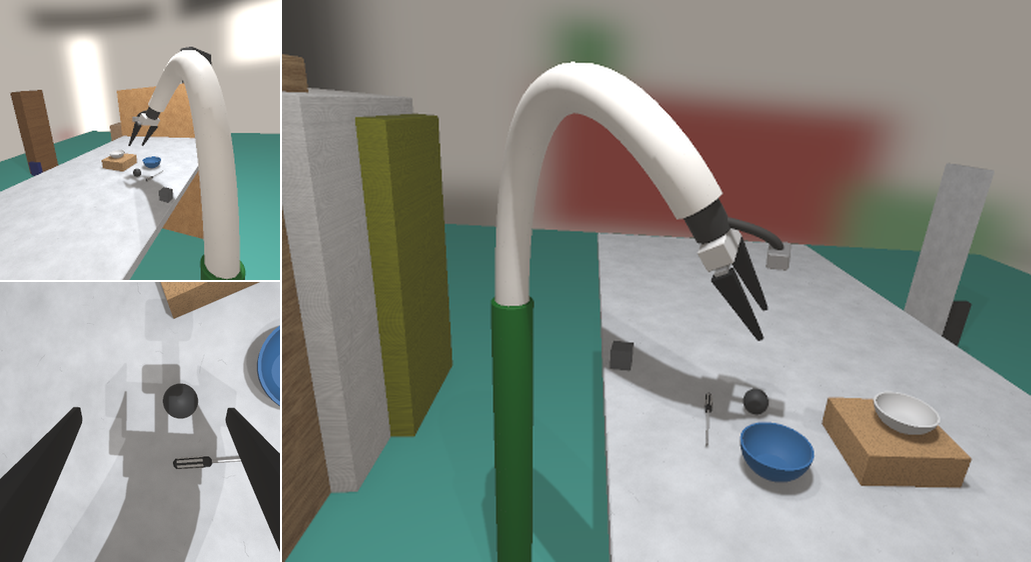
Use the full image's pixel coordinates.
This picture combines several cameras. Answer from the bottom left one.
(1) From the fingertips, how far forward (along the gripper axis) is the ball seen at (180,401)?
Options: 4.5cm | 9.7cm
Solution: 9.7cm
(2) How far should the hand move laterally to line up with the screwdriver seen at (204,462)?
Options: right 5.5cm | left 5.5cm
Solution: right 5.5cm
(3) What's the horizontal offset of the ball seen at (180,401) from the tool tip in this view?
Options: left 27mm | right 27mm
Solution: right 27mm
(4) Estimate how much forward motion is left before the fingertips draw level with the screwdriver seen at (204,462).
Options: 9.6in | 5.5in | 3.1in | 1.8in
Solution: 3.1in
